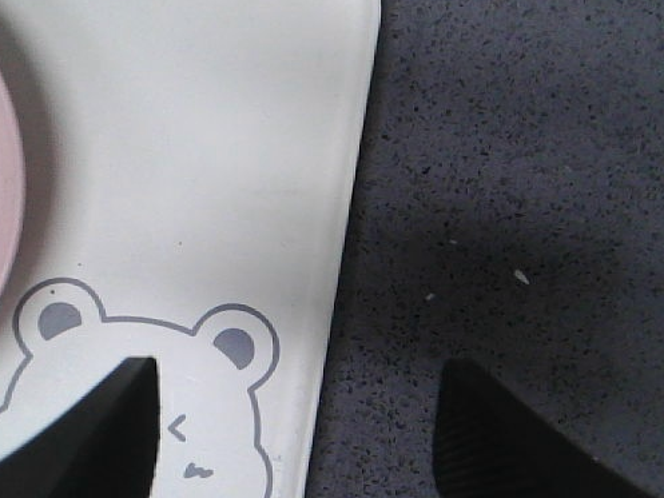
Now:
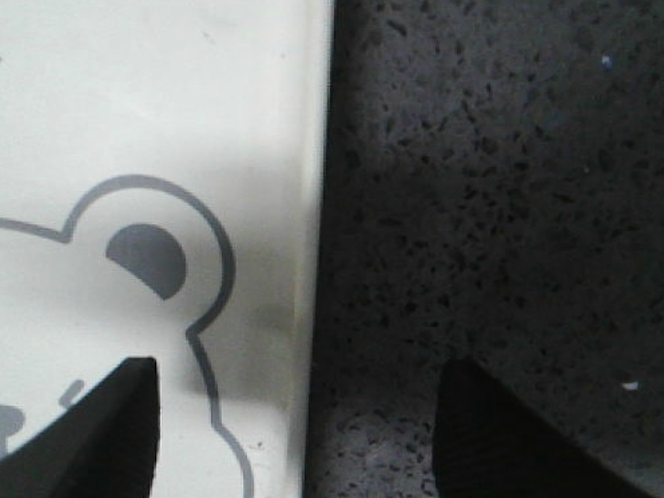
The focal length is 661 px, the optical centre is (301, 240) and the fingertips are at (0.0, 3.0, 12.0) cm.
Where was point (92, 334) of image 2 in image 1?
[196, 388]
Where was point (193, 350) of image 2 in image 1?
[250, 400]
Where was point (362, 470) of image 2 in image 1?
[332, 478]
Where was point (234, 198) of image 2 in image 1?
[284, 314]
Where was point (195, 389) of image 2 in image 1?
[248, 423]
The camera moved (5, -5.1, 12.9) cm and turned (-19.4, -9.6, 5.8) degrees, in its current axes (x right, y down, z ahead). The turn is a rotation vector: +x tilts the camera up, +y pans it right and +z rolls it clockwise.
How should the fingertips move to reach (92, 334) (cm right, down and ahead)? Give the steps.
In image 1: (196, 388)
Lens distortion: small
With the camera's turn undone = (196, 388) rotated by (19.4, 9.6, -5.8) degrees = (313, 165)
Shift in x = 313 - 92 = 221 px
Pixels from centre = 313 - 301 = 12 px
Depth = (focal length * move right - pixels from centre * move ahead) / shift = (661 * 5 - 12 * 12.9) / 221 = (3305 - 154.8) / 221 = 3150.2 / 221 = 14.3 cm
Right of the camera = (x - centre x) * depth / focal length = (92 - 301) * 14.3 / 661 = -4.5 cm
Down from the camera = (y - centre y) * depth / focal length = (334 - 240) * 14.3 / 661 = 2.0 cm
From the fingertips = (right, down, depth) - fingertips = (-4.5, 2.0, 14.3) - (0.0, 3.0, 12.0) = (-4.5, -1.0, 2.3) cm
Would closing now pinch that exact spot? no
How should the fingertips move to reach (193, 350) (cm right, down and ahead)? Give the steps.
In image 1: (250, 400)
Lens distortion: small
With the camera's turn undone = (250, 400) rotated by (19.4, 9.6, -5.8) degrees = (367, 172)
Shift in y = 172 - 350 = -178 px
Pixels from centre = 172 - 240 = -68 px
Depth = (focal length * move down - pixels from centre * move ahead) / shift = (661 * (-5.1) - (-68) * 12.9) / (-178) = (-3371.1 - (-877.2)) / (-178) = -2493.9 / (-178) = 14.0 cm
Right of the camera = (x - centre x) * depth / focal length = (193 - 301) * 14.0 / 661 = -2.3 cm
Down from the camera = (y - centre y) * depth / focal length = (350 - 240) * 14.0 / 661 = 2.3 cm
From the fingertips = (right, down, depth) - fingertips = (-2.3, 2.3, 14.0) - (0.0, 3.0, 12.0) = (-2.3, -0.7, 2.0) cm
Would closing now pinch that exact spot? no
